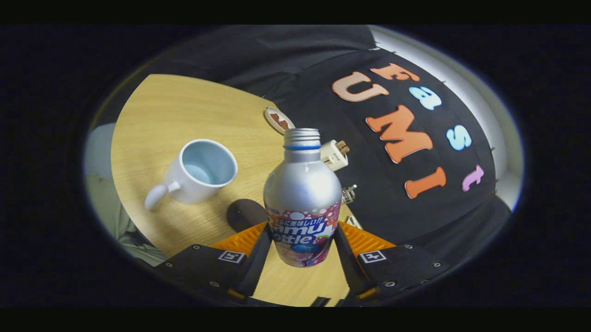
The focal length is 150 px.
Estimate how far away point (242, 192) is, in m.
0.29
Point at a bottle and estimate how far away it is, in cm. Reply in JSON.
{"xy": [302, 203], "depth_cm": 10.2}
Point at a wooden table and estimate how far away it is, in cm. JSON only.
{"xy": [184, 106], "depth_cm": 25.2}
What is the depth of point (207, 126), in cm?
30.5
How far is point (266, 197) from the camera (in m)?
0.12
